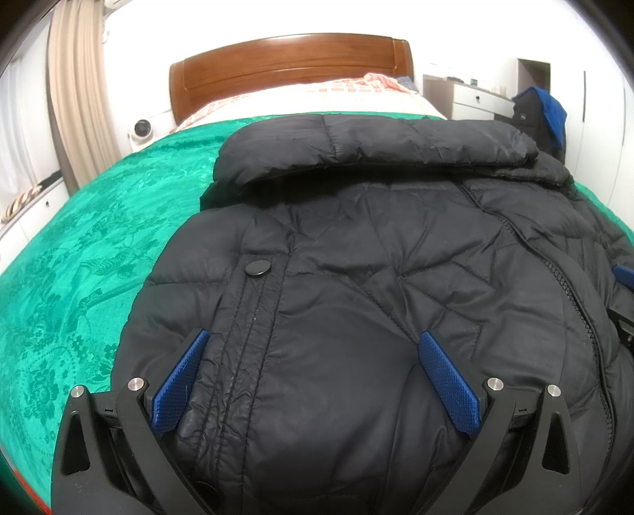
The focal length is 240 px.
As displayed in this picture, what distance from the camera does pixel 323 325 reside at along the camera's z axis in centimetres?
11.3

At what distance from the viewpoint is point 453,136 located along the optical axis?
208 millimetres

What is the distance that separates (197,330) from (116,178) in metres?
0.667

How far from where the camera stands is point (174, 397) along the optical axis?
70mm

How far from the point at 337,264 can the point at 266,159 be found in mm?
113

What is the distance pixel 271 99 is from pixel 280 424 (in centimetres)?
157.5

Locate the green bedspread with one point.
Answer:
(79,238)

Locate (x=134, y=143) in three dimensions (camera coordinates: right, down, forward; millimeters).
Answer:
(-1514, -1009, 1504)

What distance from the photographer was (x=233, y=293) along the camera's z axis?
5.08 inches

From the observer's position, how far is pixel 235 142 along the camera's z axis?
211mm

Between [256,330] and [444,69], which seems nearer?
[256,330]

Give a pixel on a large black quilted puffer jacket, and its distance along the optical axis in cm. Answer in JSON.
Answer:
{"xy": [377, 258], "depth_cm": 14.4}

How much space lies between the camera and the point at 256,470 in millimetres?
64

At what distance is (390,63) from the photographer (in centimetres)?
135.8

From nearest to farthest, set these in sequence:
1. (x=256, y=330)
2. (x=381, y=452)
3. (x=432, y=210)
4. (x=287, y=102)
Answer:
1. (x=381, y=452)
2. (x=256, y=330)
3. (x=432, y=210)
4. (x=287, y=102)

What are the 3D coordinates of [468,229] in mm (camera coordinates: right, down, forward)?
(110, -23, 150)

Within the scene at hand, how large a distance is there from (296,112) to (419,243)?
1258 mm

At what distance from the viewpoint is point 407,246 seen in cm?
14.8
